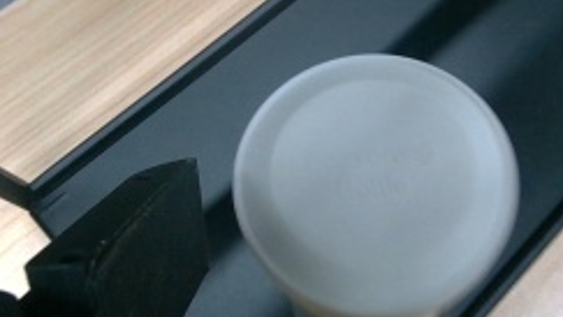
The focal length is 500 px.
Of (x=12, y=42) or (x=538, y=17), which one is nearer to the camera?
(x=538, y=17)

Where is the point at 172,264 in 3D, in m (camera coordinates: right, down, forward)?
(-0.019, 0.019, 0.092)

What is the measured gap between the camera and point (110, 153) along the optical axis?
30.1 centimetres

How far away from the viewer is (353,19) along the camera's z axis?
1.029ft

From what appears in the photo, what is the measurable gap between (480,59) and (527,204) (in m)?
0.093

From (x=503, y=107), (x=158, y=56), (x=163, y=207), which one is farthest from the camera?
(x=158, y=56)

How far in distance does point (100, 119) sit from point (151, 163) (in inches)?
1.88

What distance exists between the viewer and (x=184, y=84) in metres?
0.315

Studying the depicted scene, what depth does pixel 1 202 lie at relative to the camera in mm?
303

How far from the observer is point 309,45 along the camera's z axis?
0.310m

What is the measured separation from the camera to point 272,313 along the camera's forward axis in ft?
0.811

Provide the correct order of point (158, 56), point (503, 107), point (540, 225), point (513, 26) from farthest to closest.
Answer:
point (158, 56), point (513, 26), point (503, 107), point (540, 225)

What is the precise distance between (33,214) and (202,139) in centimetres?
9.7

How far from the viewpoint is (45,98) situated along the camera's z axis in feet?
1.083

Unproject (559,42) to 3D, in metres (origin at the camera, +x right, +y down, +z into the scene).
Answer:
(0.166, -0.070, 0.282)

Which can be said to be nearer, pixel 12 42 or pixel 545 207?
pixel 545 207

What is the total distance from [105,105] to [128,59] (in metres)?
0.034

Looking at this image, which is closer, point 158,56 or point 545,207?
point 545,207

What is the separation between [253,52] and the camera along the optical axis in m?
0.315

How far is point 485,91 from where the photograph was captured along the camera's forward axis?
0.278m

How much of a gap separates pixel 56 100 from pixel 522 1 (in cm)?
29.1

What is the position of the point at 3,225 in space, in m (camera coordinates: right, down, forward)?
(-0.148, 0.037, 0.297)

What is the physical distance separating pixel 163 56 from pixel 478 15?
19.6 centimetres
